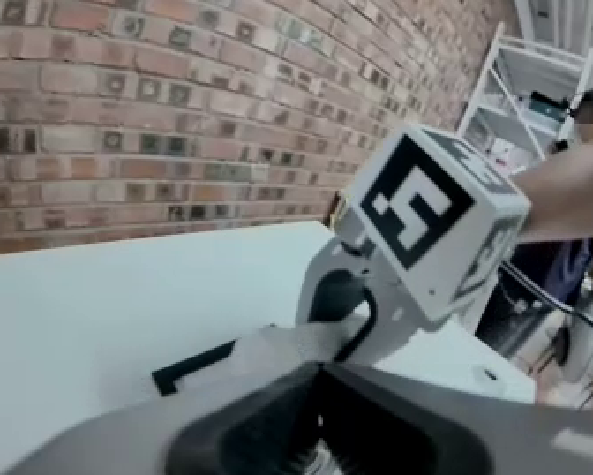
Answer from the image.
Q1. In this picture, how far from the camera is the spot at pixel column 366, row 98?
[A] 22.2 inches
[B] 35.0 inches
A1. B

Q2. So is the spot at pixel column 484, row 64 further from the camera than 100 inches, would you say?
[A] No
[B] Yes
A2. A

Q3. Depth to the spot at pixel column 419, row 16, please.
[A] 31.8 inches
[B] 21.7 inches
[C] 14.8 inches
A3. A

